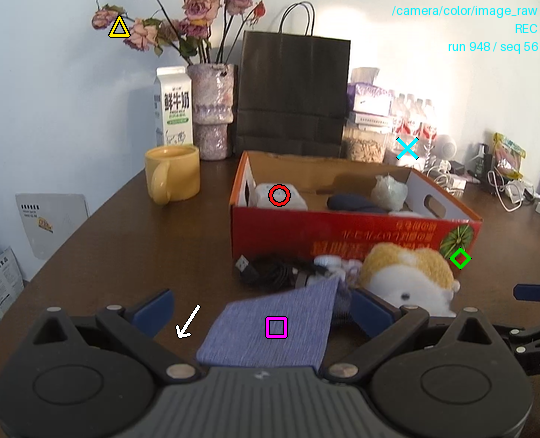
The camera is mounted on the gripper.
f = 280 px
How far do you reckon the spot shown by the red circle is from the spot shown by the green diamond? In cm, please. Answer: 27.2
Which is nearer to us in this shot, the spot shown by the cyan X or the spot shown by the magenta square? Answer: spot shown by the magenta square
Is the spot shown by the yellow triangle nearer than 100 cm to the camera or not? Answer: Yep.
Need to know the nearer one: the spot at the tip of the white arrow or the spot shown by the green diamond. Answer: spot at the tip of the white arrow
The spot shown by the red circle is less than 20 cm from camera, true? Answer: Nope.
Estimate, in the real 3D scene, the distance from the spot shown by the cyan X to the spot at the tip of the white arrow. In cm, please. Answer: 75.7
